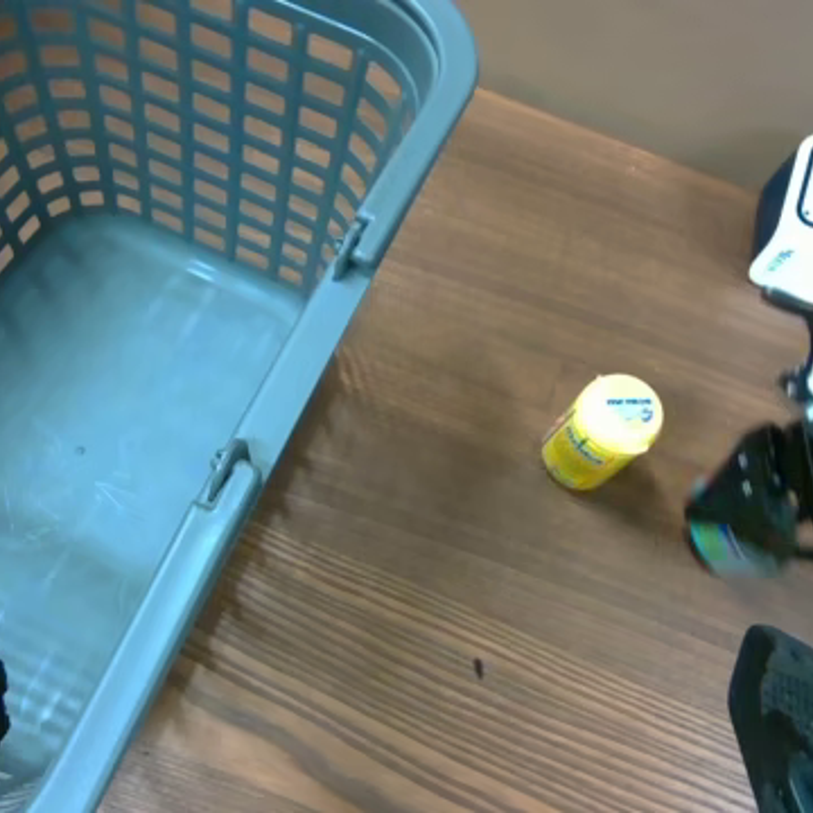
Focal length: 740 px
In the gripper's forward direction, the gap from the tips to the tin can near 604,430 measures 35.6 cm.
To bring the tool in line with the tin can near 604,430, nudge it right.
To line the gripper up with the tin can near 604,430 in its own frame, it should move 15.5 cm right and 15.3 cm down.
